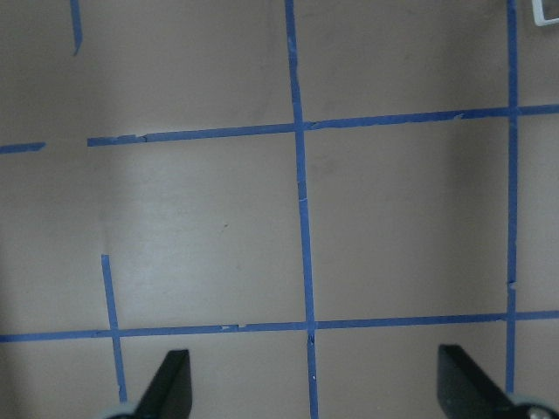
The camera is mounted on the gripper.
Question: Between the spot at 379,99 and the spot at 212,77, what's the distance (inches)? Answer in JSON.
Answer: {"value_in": 7.5}

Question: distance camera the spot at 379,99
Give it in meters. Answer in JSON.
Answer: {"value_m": 0.454}

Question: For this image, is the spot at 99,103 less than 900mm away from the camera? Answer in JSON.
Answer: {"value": true}

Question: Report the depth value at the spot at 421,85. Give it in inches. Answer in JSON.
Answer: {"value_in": 17.7}

